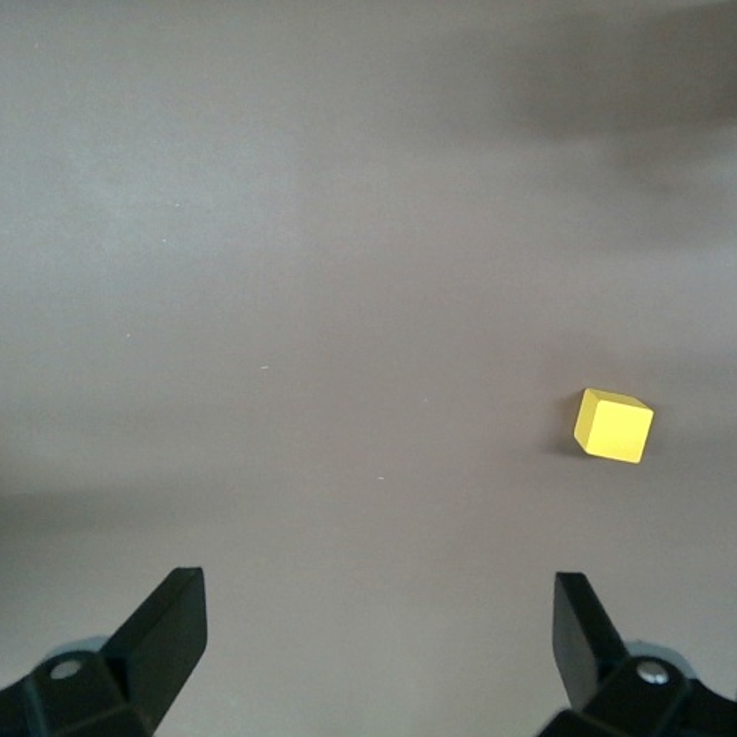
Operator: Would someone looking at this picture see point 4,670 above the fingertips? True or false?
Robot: False.
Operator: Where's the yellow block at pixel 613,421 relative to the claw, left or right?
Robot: From what I can see, right.
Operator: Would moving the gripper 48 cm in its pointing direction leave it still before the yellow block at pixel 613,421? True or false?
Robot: False.
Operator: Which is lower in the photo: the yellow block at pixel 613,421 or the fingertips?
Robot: The fingertips are lower in the photo.
